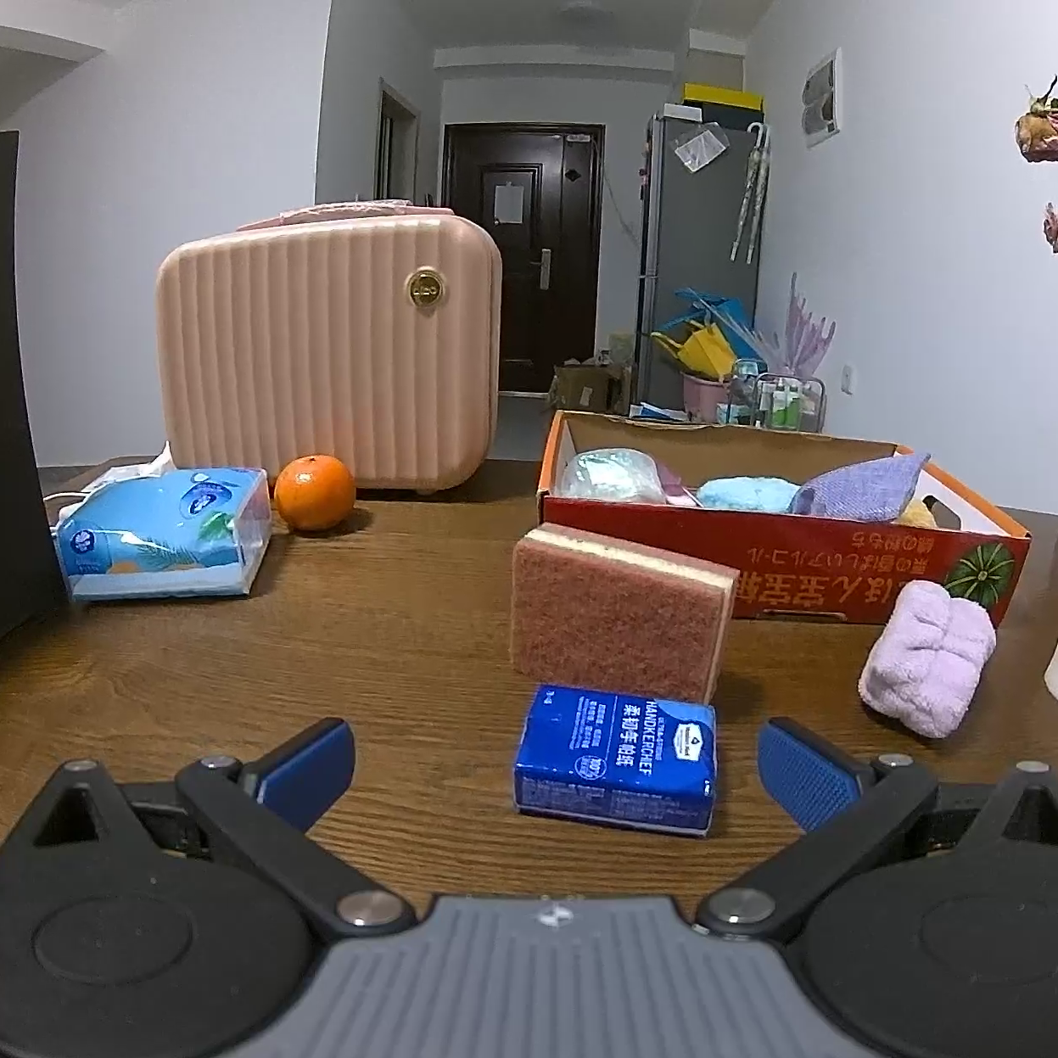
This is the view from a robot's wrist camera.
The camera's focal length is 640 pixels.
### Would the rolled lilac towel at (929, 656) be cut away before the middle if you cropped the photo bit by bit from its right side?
yes

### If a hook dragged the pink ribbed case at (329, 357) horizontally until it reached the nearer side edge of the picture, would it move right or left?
left

